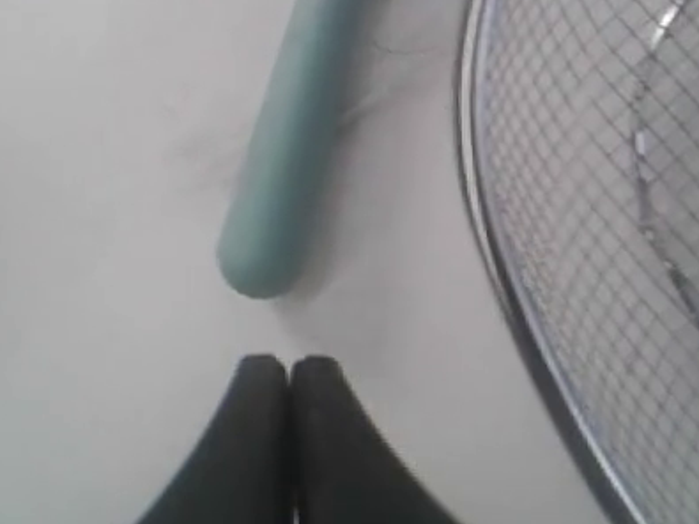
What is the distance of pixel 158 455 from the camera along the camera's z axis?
10.14 inches

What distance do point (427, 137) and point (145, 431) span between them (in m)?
0.118

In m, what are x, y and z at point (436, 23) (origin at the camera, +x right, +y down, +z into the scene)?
(0.024, -0.064, 0.235)

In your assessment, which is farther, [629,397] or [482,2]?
[629,397]

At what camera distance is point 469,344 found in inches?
9.73

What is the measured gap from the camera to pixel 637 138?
0.778 feet

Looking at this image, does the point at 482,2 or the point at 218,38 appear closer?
the point at 482,2

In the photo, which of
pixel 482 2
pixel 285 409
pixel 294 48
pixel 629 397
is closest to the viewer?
pixel 285 409

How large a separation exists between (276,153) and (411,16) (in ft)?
0.176

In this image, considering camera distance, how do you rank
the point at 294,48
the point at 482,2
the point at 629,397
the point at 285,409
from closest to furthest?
the point at 285,409
the point at 482,2
the point at 294,48
the point at 629,397

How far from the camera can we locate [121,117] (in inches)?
9.62

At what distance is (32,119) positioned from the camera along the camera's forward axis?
0.246 metres

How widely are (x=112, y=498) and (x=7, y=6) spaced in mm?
147

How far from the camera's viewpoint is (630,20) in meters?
0.233

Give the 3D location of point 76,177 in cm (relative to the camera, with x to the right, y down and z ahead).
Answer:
(-7.9, -2.4, 24.8)

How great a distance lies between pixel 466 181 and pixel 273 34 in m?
0.090

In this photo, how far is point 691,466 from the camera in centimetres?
24.8

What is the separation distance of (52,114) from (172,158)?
38 mm

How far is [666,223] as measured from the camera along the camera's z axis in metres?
0.240

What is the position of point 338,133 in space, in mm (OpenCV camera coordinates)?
(-3, -36, 241)

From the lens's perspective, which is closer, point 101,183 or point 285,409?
point 285,409

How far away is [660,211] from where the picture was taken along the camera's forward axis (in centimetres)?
23.9

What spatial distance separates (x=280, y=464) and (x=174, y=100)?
16.7cm
